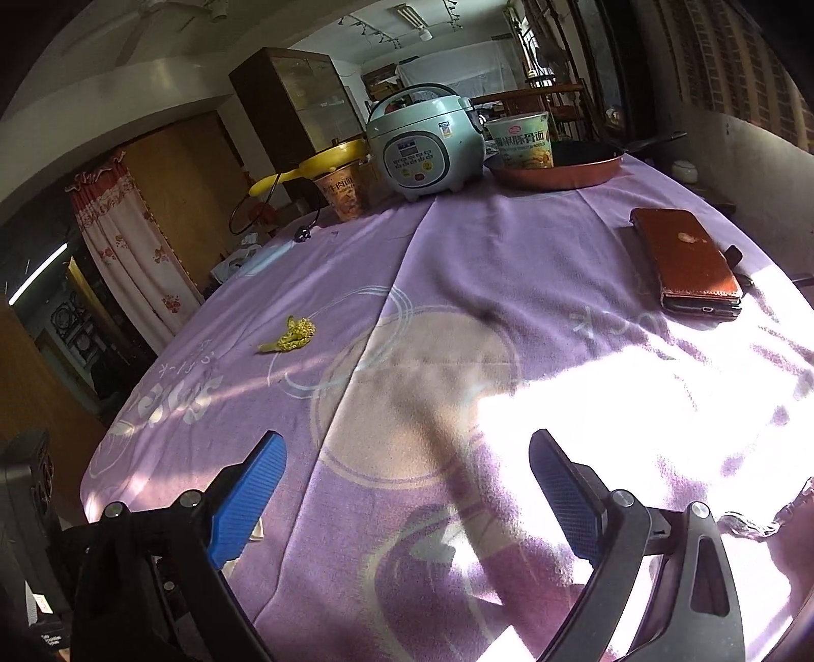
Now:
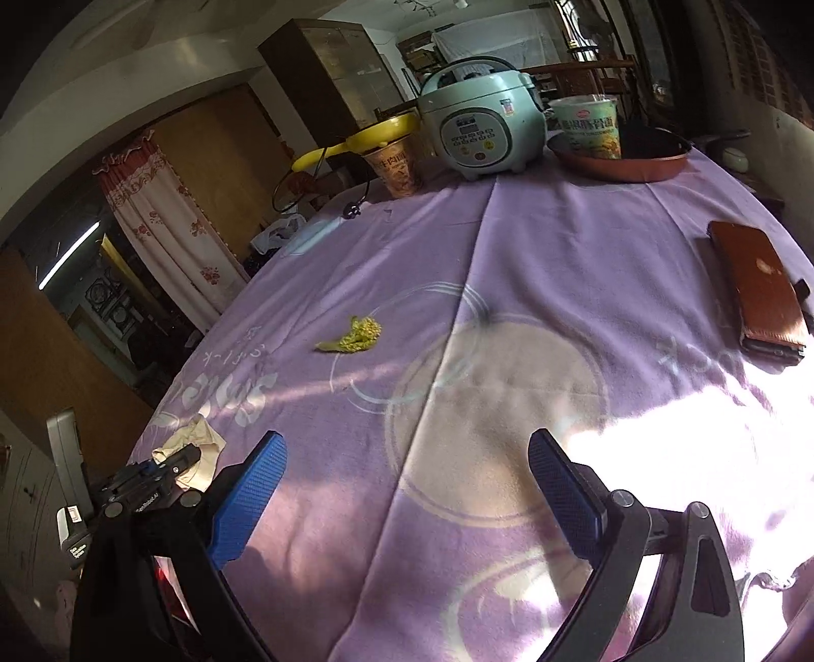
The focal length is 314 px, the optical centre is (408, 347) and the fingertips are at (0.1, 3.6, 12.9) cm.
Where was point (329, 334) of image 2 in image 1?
[270, 338]
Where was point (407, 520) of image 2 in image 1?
[325, 488]
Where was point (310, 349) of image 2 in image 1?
[253, 352]
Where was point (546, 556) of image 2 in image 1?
[460, 514]
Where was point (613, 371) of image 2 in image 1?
[525, 341]
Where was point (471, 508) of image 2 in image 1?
[384, 472]
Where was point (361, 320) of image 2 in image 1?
[297, 320]
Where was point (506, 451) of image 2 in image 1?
[418, 418]
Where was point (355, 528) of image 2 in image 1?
[279, 500]
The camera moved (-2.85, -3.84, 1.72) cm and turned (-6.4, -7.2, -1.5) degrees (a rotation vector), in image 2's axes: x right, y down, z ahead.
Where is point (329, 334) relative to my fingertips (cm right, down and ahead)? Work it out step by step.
Same point in image 1: (270, 338)
Lens distortion: small
With the camera's turn undone = (270, 338) rotated by (6.4, 7.2, 1.5) degrees = (314, 301)
Disparity in y = 301 - 334 = -33 px
Pixels from centre = 301 - 347 = -46 px
Depth = (focal length * move down - pixels from centre * move ahead) / disparity = (314 * (-3.84) - (-46) * 1.72) / (-33) = (-1205.76 - (-79.12)) / (-33) = -1126.64 / (-33) = 34.1 cm
Right of the camera ≈ -8.8 cm
Down from the camera ≈ -1.4 cm
From the fingertips = (right, down, depth) - fingertips = (-8.8, -1.4, 34.1) - (0.1, 3.6, 12.9) = (-8.9, -5.0, 21.2) cm
Would closing now pinch that exact spot? no
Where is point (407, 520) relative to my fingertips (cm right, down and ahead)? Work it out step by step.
Same point in image 1: (325, 488)
Lens distortion: too large to triangulate
Depth by eye ≈ 16.5 cm
Right of the camera ≈ -0.1 cm
Down from the camera ≈ 10.2 cm
From the fingertips = (right, down, depth) - fingertips = (-0.1, 10.2, 16.5) - (0.1, 3.6, 12.9) = (-0.2, 6.6, 3.6) cm
Would closing now pinch that exact spot? no
